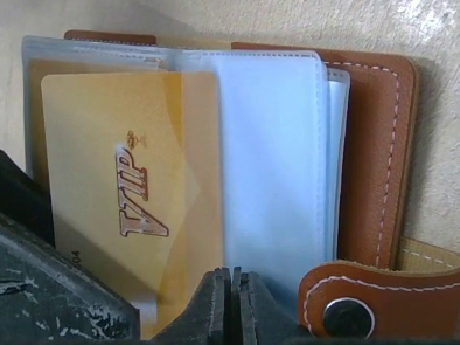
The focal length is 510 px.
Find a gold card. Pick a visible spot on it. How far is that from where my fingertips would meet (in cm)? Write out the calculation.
Where the fingertips would meet: at (235, 258), depth ≈ 14.8 cm
Gold card: at (131, 121), depth ≈ 12.9 cm
Forward = object depth - fingertip depth = 12.9 - 14.8 = -1.9 cm
Right of the fingertips ≈ -2.6 cm
Down from the fingertips ≈ -3.8 cm
Distance = √(forward² + right² + down²) = √((-1.9)² + (-2.6)² + (-3.8)²) = 5.0 cm
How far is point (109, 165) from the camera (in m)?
0.131
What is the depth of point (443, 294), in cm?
9.9
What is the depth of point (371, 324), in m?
0.099
